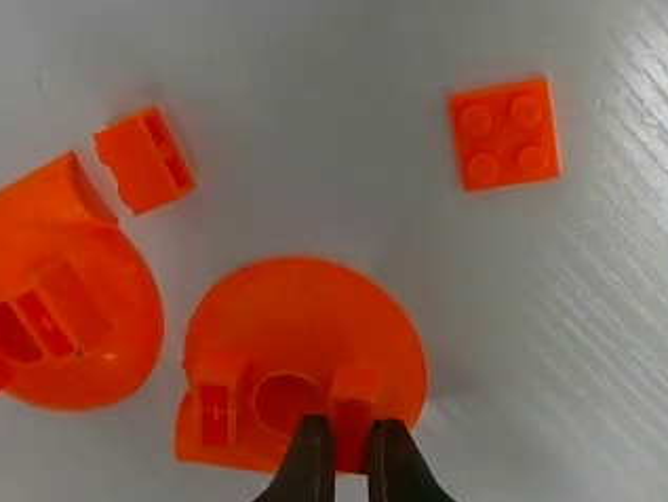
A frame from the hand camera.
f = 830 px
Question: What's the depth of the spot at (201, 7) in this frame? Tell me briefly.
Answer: 6 in.

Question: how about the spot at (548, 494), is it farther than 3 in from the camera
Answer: Yes.

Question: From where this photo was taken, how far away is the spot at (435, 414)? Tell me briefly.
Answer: Close to 6 in.

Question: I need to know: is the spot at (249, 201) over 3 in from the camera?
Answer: Yes.

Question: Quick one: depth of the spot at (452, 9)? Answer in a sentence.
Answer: The camera is 5 in from the spot at (452, 9).

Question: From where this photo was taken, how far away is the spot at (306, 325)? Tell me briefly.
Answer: Close to 6 in.

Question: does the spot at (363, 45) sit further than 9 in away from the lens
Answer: No.

